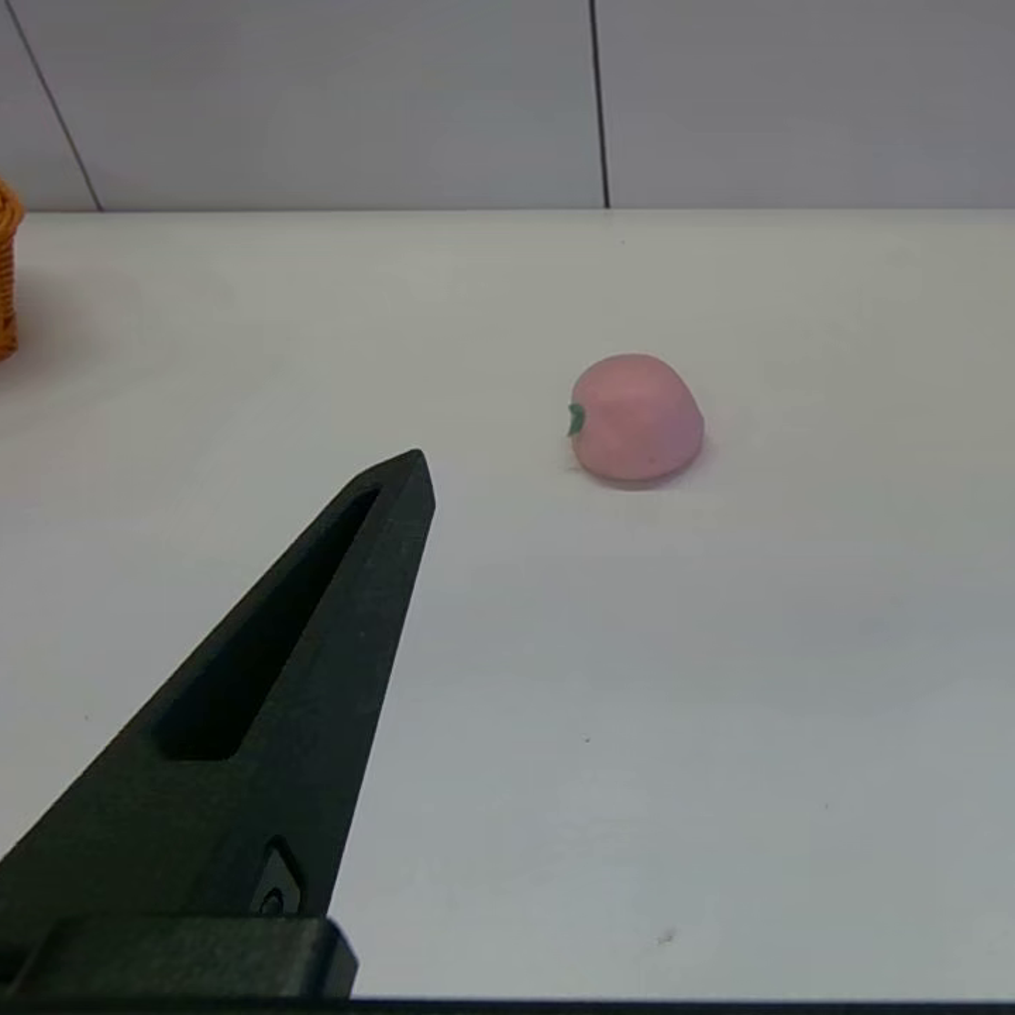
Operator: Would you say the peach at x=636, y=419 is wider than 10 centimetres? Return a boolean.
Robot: false
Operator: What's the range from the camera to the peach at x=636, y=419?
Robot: About 16.8 inches from the camera.
